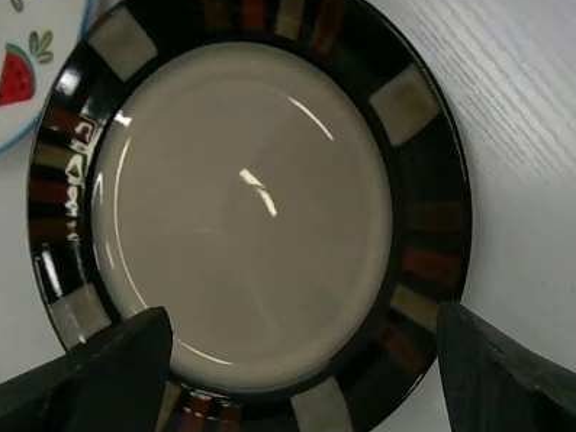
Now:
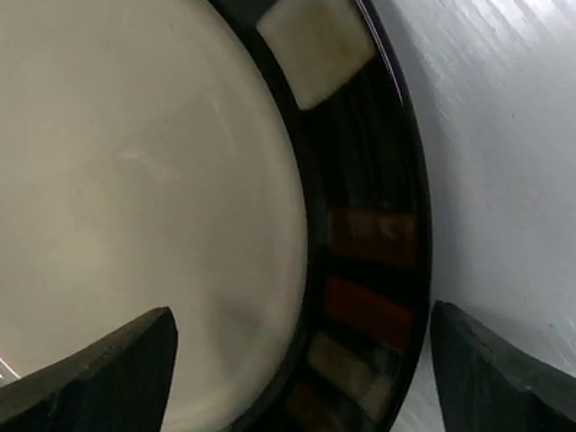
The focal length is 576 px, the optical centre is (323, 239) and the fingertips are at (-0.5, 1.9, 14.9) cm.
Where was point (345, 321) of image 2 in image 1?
[417, 273]
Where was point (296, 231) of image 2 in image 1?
[384, 226]
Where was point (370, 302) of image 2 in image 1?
[432, 261]
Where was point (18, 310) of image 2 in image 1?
[174, 291]
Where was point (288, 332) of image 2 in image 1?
[373, 291]
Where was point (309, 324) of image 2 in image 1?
[393, 281]
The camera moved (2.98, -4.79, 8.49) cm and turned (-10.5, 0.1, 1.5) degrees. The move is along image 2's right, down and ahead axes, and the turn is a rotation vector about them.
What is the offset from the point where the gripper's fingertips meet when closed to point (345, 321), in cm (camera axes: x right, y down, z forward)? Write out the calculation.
Match in image 1: (417, 273)
Lens distortion: small
With the camera's turn undone = (417, 273) rotated by (10.5, -0.1, -1.5) degrees = (416, 165)
Shift in y = 165 - 321 = -156 px
Pixels from centre = 165 - 239 = -74 px
Depth = (focal length · move down - pixels from centre · move ahead) / shift = (576 · (-4.79) - (-74) · 8.49) / (-156) = (-2759.04 - (-628.26)) / (-156) = -2130.78 / (-156) = 13.7 cm
Right of the camera = (x - centre x) · depth / focal length = (345 - 323) · 13.7 / 576 = 0.5 cm
Down from the camera = (y - centre y) · depth / focal length = (321 - 239) · 13.7 / 576 = 2.0 cm
Offset = (right, down, depth) - fingertips = (0.5, 2.0, 13.7) - (-0.5, 1.9, 14.9) = (1.0, 0.1, -1.2) cm
Between the fingers? yes
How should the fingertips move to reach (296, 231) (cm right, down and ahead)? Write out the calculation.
Match in image 1: (384, 226)
Lens distortion: small
With the camera's turn undone = (384, 226) rotated by (10.5, -0.1, -1.5) degrees = (383, 117)
Shift in y = 117 - 231 = -114 px
Pixels from centre = 117 - 239 = -122 px
Depth = (focal length · move down - pixels from centre · move ahead) / shift = (576 · (-4.79) - (-122) · 8.49) / (-114) = (-2759.04 - (-1035.78)) / (-114) = -1723.26 / (-114) = 15.1 cm
Right of the camera = (x - centre x) · depth / focal length = (296 - 323) · 15.1 / 576 = -0.7 cm
Down from the camera = (y - centre y) · depth / focal length = (231 - 239) · 15.1 / 576 = -0.2 cm
Offset = (right, down, depth) - fingertips = (-0.7, -0.2, 15.1) - (-0.5, 1.9, 14.9) = (-0.2, -2.1, 0.2) cm
Between the fingers? no
